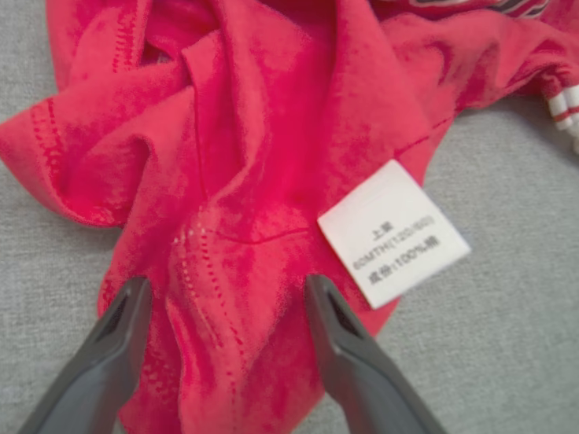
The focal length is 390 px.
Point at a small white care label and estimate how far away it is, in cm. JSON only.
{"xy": [392, 232], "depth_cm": 9.2}
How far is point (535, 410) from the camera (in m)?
0.130
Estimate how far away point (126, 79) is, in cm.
10.4
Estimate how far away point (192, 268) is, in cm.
9.3
